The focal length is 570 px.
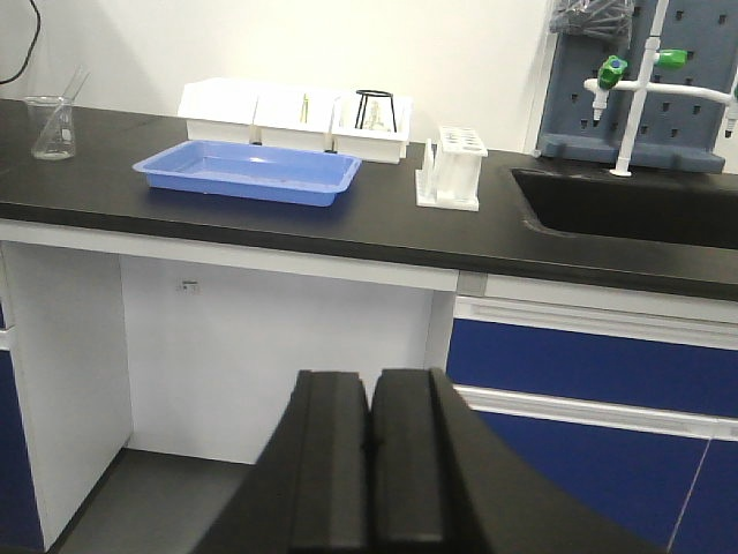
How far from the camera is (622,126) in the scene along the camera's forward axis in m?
1.34

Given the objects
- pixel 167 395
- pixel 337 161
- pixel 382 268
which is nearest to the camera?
pixel 382 268

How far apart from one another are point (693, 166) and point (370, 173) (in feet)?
2.46

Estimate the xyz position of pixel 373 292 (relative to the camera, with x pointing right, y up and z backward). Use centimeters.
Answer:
(0.6, -6.7, -118.7)

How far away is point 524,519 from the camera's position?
6.9 centimetres

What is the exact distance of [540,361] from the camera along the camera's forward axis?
804mm

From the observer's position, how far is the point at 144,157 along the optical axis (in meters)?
1.05

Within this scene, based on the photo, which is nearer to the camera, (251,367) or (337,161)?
(337,161)

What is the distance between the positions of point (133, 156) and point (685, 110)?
120.3cm

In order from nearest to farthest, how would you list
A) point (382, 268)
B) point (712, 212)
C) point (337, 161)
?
point (382, 268)
point (337, 161)
point (712, 212)

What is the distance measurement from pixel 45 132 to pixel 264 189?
1.359 feet

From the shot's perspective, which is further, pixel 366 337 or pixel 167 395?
pixel 167 395

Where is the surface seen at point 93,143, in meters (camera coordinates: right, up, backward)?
(-0.538, 0.228, -1.111)

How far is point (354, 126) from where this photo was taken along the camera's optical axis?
48.87 inches

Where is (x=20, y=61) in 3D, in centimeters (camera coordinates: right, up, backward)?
(-89.2, 50.9, -145.3)

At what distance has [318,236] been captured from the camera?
2.477 ft

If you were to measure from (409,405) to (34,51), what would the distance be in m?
1.68

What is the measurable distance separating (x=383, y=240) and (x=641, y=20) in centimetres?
89.6

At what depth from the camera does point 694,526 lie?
2.900ft

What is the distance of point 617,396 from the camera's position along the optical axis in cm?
81.5

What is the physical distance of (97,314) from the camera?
3.734 feet

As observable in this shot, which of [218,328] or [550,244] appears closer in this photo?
[550,244]

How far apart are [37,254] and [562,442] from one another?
2.856 feet
